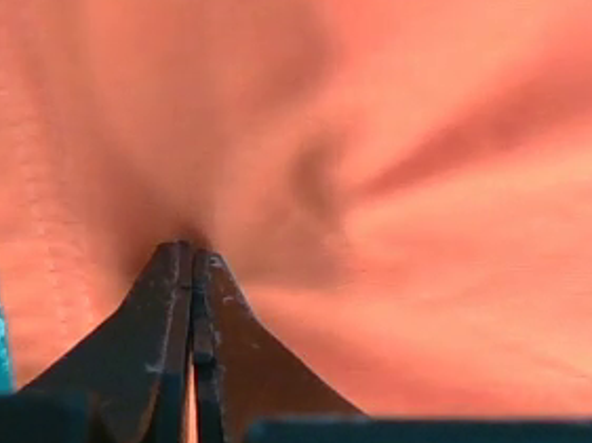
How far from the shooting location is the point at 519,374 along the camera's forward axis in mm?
164

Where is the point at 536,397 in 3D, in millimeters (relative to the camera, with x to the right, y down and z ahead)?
(46, 33, 166)

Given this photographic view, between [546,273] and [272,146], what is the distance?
0.180ft

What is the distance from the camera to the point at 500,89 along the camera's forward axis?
5.29 inches

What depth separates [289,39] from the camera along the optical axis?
130 mm

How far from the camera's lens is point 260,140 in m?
0.139

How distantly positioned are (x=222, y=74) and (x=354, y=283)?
0.046 metres

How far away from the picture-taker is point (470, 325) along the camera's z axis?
0.521ft

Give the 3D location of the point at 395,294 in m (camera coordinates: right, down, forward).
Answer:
(0.018, 0.013, 0.155)

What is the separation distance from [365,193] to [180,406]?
6.9 cm

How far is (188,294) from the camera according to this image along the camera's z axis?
0.116 m

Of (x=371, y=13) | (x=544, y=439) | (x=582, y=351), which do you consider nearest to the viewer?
(x=544, y=439)

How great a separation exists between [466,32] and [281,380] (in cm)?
6.9

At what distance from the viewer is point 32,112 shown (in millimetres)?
135

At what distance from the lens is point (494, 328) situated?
0.522ft

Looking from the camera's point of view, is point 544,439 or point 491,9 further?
point 491,9

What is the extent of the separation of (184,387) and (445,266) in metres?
0.076

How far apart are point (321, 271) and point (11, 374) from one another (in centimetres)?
6.9

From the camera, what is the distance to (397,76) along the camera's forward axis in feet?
0.437

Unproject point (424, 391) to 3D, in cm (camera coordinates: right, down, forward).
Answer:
(2.5, 3.3, 16.7)

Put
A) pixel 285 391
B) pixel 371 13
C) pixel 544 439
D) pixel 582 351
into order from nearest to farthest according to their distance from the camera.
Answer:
1. pixel 544 439
2. pixel 285 391
3. pixel 371 13
4. pixel 582 351

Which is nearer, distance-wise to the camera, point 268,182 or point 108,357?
point 108,357

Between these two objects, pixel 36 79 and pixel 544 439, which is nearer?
pixel 544 439
